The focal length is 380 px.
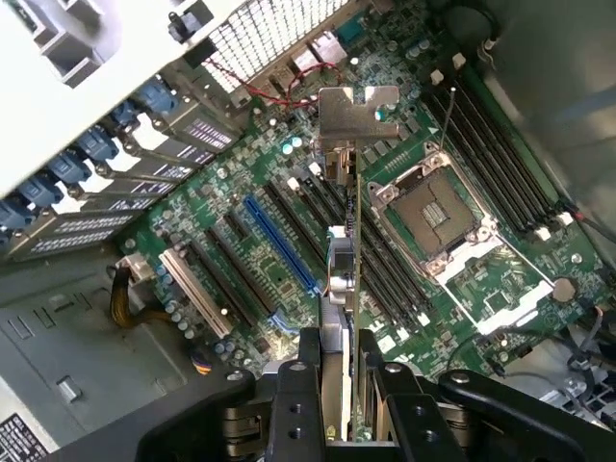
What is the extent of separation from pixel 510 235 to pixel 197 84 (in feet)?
0.855

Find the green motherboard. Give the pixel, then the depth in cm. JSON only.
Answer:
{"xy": [289, 183], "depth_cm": 29.3}

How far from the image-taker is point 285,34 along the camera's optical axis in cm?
24.2

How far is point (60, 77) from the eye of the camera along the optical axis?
0.287m

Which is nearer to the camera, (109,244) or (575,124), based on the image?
(575,124)

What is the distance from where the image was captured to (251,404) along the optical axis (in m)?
0.097

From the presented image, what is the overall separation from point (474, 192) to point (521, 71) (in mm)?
91

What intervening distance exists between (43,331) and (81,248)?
90 millimetres

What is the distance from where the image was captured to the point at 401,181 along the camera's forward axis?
30.5 cm

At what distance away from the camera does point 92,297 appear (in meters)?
0.269

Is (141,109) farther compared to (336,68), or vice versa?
(336,68)

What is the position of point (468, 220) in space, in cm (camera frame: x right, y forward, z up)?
(13.0, 30.5, 1.2)

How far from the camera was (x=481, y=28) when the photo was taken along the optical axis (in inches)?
10.24

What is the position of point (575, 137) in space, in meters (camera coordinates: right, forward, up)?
(0.177, 0.247, 0.065)

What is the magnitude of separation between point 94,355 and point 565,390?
377 mm

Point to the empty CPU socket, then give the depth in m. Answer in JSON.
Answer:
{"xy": [432, 214], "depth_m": 0.306}

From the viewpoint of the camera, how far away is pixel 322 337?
139 millimetres

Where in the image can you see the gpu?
[353,240]

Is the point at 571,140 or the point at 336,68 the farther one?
the point at 336,68

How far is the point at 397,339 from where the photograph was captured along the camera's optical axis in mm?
318
